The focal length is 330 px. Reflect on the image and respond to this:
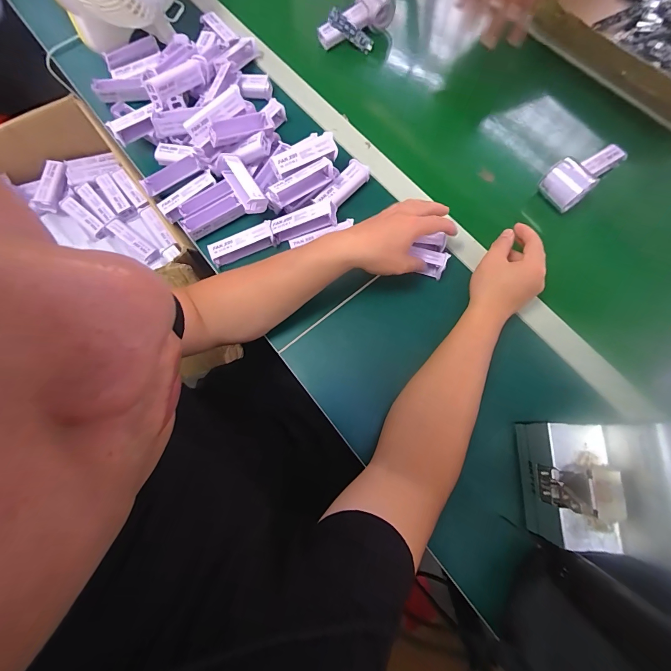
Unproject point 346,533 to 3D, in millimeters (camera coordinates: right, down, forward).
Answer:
(9, 165, 278)

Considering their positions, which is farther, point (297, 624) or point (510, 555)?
point (510, 555)

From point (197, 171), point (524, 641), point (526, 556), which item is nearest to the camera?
point (524, 641)

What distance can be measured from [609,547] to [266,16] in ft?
5.435

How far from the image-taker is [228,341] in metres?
0.455

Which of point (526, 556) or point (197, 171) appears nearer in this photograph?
point (526, 556)

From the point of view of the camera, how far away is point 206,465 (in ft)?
0.964

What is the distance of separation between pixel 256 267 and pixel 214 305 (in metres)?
0.073

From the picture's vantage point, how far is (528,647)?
12.52 inches

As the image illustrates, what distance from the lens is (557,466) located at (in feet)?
1.131

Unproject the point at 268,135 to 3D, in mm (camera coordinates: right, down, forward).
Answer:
(-108, -323, 536)

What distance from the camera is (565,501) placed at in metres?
0.332

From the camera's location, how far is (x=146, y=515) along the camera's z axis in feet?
0.779

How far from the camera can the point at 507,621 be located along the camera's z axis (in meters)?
0.339

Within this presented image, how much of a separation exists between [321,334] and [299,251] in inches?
4.94

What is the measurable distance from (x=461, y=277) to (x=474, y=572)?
373 mm

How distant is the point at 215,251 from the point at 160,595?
1.393ft

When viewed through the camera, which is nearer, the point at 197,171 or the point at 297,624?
the point at 297,624

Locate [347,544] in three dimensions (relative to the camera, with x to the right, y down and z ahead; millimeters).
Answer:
(10, 168, 267)

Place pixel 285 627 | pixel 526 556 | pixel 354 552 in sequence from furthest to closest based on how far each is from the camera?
pixel 526 556 → pixel 354 552 → pixel 285 627

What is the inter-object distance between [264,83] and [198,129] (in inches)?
6.88

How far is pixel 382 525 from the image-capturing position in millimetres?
288

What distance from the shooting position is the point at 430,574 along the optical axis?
46.3cm
